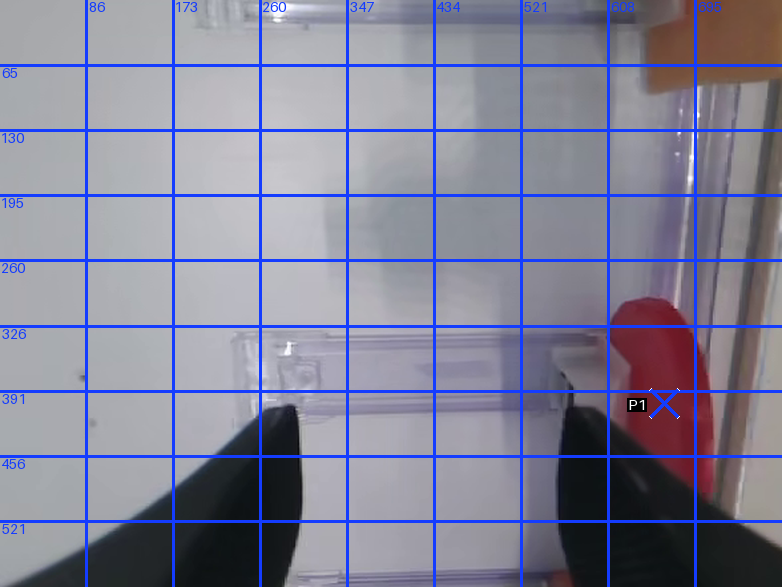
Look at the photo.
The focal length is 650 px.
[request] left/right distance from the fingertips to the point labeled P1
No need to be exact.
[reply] From here, 0.07 meters to the right.
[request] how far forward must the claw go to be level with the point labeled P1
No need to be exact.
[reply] 0.07 meters.
